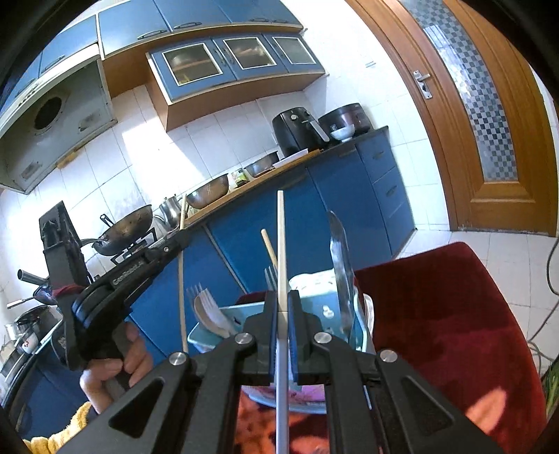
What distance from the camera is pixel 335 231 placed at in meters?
0.16

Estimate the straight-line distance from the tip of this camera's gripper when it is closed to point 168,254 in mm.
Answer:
133

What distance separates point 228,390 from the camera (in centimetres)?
5.3

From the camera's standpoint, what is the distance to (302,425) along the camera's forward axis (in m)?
0.18

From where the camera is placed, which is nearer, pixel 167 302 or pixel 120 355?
pixel 120 355

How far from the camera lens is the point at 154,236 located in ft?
2.65

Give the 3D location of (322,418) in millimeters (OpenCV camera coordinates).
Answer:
(50, 207, 186)

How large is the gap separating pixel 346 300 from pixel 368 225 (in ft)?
3.33

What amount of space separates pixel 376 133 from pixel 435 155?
40.1 cm

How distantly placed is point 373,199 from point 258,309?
1067 millimetres

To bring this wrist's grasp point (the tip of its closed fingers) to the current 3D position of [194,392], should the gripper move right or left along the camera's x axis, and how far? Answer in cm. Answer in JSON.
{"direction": "left", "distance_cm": 3.4}

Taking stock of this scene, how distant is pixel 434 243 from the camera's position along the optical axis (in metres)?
1.16

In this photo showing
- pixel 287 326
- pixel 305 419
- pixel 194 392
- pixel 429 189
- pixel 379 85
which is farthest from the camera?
pixel 429 189

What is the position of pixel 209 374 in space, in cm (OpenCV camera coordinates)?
(-2.4, 4.4, 5.9)

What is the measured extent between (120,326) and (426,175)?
1.56m

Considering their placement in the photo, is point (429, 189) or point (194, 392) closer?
point (194, 392)

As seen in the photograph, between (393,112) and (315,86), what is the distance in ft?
2.14

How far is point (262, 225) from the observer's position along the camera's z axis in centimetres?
76.2

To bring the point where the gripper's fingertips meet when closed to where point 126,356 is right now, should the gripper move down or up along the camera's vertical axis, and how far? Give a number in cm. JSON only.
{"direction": "down", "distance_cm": 6.1}

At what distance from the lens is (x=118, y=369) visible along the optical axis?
0.12 m

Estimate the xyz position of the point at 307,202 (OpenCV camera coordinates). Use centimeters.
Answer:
(11.0, -16.3, 86.0)

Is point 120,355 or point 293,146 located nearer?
point 120,355

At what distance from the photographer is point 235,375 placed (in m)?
0.06

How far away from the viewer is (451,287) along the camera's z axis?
0.819 ft

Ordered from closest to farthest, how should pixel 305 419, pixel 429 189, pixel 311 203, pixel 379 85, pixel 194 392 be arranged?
1. pixel 194 392
2. pixel 305 419
3. pixel 311 203
4. pixel 379 85
5. pixel 429 189

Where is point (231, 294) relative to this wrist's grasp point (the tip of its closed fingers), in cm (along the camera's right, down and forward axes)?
(-16.9, 14.2, 58.7)

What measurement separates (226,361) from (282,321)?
4.7 centimetres
